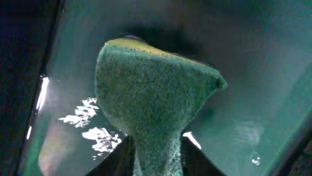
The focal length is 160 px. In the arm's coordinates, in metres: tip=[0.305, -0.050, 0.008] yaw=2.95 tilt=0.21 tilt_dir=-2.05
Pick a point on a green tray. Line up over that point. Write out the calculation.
Green tray: at (253, 58)
Spot straight below the gripper: (154, 132)
Error right in the picture: about 0.062 m
Error up in the picture: about 0.050 m
Picture right, in the arm's axes = (cos(yaw), sin(yaw)) = (cos(2.95), sin(2.95)) = (-0.982, 0.190)
Picture up, in the arm's axes = (-sin(yaw), cos(yaw)) = (-0.190, -0.982)
Move = error right * picture right + error up * picture up = 0.062 * (-0.982, 0.190) + 0.050 * (-0.190, -0.982) = (-0.070, -0.037) m
Target = tip + move = (0.305, -0.050) + (-0.070, -0.037) = (0.235, -0.087) m
Distance to move = sqrt((-0.070)^2 + (-0.037)^2) = 0.079 m
Lined up to begin with (within 0.02 m)? 0.079 >= 0.02, so no
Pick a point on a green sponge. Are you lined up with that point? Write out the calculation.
Green sponge: at (151, 88)
Spot straight below the gripper: (154, 132)
Error right in the picture: about -0.003 m
Error up in the picture: about 0.037 m
Picture right, in the arm's axes = (cos(yaw), sin(yaw)) = (cos(2.95), sin(2.95)) = (-0.982, 0.190)
Picture up, in the arm's axes = (-sin(yaw), cos(yaw)) = (-0.190, -0.982)
Move = error right * picture right + error up * picture up = -0.003 * (-0.982, 0.190) + 0.037 * (-0.190, -0.982) = (-0.004, -0.037) m
Target = tip + move = (0.305, -0.050) + (-0.004, -0.037) = (0.301, -0.087) m
Distance to move = sqrt((-0.004)^2 + (-0.037)^2) = 0.037 m
Lined up (within 0.02 m)? 0.037 >= 0.02, so no
